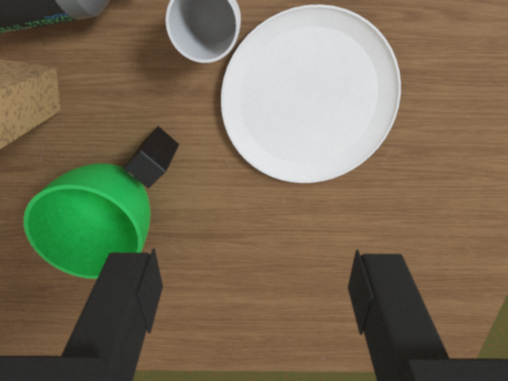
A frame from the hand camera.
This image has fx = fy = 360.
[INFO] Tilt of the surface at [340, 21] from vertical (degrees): 61
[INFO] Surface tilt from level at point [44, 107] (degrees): 90
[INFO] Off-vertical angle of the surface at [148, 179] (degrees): 90
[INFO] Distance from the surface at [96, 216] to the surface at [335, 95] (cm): 27
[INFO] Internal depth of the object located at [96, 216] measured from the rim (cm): 7
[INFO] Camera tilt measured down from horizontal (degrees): 61
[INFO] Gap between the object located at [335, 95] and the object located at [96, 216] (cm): 9
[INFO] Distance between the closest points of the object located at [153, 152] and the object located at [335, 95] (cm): 5
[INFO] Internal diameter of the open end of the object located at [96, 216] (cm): 9
